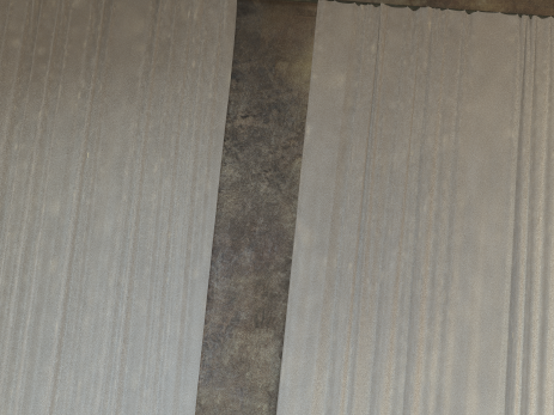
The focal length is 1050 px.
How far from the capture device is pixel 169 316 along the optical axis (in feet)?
39.6

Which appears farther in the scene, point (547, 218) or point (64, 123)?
point (64, 123)

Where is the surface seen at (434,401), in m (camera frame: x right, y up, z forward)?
(1.75, -2.13, 11.49)

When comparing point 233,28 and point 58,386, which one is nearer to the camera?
point 58,386

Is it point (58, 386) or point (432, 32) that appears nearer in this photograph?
point (58, 386)

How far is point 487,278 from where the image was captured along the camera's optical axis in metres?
12.0

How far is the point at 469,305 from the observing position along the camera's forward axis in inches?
467

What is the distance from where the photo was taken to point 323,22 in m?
13.4

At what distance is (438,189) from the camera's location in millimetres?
12503

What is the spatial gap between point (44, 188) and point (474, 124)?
5099 millimetres

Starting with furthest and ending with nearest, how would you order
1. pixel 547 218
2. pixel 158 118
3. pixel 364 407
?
pixel 158 118, pixel 547 218, pixel 364 407

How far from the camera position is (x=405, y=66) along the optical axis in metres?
13.1

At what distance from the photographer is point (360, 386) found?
11.6 metres

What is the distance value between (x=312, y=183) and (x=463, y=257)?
1970mm

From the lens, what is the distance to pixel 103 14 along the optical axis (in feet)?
44.7

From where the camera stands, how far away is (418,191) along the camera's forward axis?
12.5 metres

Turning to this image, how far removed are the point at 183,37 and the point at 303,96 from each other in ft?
5.25

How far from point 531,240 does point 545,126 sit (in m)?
1.49

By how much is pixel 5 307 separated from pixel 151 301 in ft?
5.38

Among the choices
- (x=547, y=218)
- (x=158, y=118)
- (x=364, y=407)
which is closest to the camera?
(x=364, y=407)

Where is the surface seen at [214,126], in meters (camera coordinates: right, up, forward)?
(-0.72, 0.93, 12.99)

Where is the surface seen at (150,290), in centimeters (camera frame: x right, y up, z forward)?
(-144, -94, 1218)

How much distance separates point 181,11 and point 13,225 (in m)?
3.33
